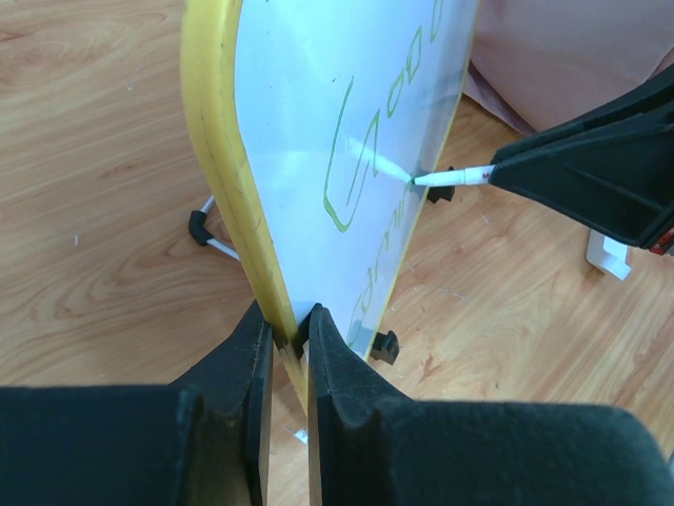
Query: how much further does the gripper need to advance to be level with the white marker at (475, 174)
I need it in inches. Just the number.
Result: 4.8
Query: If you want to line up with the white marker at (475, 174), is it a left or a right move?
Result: right
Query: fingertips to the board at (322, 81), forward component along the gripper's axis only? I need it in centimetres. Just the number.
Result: 1.2
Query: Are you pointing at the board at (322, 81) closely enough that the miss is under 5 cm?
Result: no
